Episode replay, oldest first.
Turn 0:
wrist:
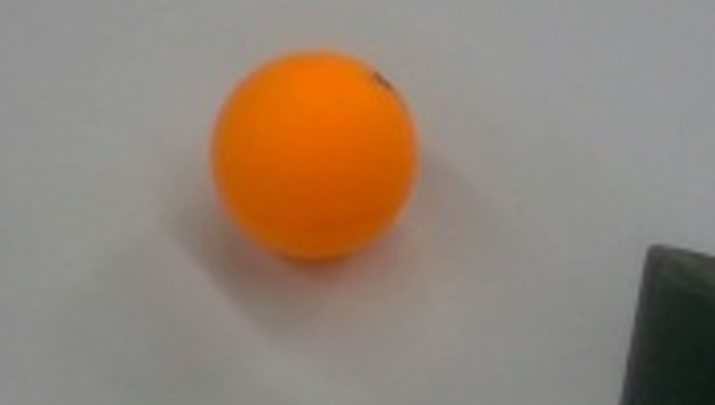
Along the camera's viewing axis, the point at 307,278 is 7.2 inches out.
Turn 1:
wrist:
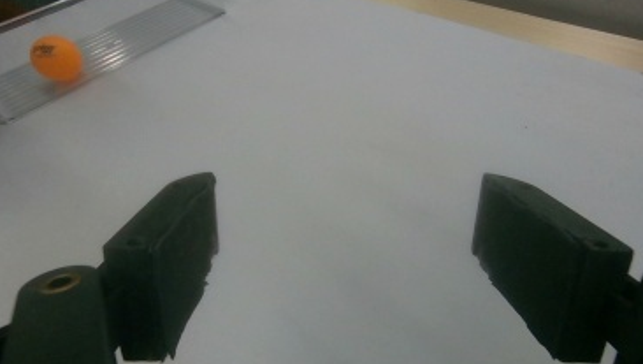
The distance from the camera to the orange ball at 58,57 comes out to 13.0 inches.
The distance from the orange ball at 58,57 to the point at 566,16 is 76.8 inches.
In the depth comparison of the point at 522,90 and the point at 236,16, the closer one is the point at 522,90.
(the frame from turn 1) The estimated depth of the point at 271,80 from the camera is 13.4 inches.
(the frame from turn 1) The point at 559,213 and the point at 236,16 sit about 16.9 inches from each other.
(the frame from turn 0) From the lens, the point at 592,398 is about 6.8 inches away.
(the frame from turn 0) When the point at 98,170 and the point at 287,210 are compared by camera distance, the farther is the point at 98,170.
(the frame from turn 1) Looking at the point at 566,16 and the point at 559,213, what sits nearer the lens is the point at 559,213.
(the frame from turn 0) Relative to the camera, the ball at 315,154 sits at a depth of 6.3 inches.
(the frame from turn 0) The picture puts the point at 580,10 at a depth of 9.8 inches.
